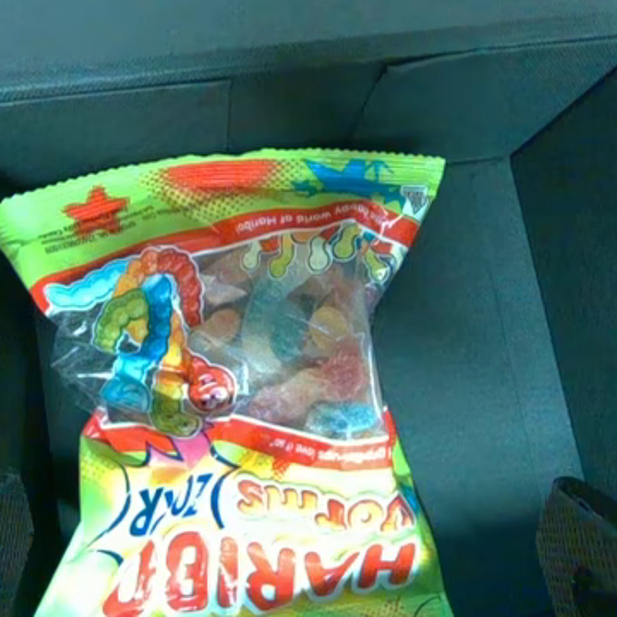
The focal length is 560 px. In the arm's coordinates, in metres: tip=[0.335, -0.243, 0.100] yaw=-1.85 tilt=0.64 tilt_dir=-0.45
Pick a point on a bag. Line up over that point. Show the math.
Bag: pixel (285, 549)
Where the gripper would land: (247, 461)
Offset right in the picture: about 0.011 m
Offset up in the picture: about -0.025 m
Picture right, in the arm's axes = (cos(yaw), sin(yaw)) = (cos(-1.85), sin(-1.85)) = (-0.276, -0.961)
Picture up, in the arm's axes = (-sin(yaw), cos(yaw)) = (0.961, -0.276)
Move = offset right * picture right + offset up * picture up = 0.011 * (-0.276, -0.961) + (-0.025) * (0.961, -0.276) = (-0.027, -0.004) m
Target = tip + move = (0.335, -0.243) + (-0.027, -0.004) = (0.308, -0.247) m
Length of the move = sqrt((-0.027)^2 + (-0.004)^2) = 0.027 m
Lined up before moving (within 0.02 m)? 0.027 >= 0.02, so no
